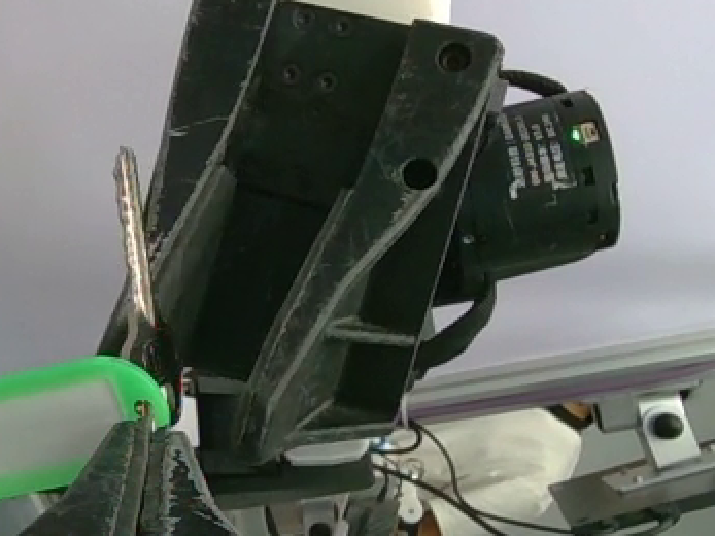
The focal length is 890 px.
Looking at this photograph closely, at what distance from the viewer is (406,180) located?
213mm

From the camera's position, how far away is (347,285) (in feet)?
0.607

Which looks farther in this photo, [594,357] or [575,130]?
[594,357]

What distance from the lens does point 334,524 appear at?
826 millimetres

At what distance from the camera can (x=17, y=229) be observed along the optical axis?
770 mm

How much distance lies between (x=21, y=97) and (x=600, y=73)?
46.2 cm

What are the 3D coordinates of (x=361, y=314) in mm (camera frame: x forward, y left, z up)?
(224, 0, -12)

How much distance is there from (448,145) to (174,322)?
0.076m

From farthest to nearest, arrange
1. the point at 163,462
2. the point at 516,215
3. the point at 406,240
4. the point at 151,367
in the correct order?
1. the point at 516,215
2. the point at 406,240
3. the point at 151,367
4. the point at 163,462

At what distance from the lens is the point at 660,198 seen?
762mm

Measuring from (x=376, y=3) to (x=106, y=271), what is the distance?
1.969 ft

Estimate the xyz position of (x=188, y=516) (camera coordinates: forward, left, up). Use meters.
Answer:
(0.098, 0.019, -0.028)

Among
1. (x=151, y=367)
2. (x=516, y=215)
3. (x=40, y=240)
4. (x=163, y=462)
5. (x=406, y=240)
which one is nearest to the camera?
(x=163, y=462)

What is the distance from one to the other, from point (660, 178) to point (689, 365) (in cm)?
16.3

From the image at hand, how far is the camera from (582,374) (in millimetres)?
794

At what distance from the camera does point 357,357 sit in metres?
0.227

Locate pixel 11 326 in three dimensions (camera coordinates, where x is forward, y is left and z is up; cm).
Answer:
(81.9, 33.7, -5.7)

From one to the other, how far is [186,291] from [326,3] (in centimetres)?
9.9

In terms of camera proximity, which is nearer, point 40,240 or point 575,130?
point 575,130

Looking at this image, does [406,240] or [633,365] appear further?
[633,365]

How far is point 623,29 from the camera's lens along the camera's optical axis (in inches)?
27.80

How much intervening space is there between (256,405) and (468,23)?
1.934ft

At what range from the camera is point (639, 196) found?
0.762 meters
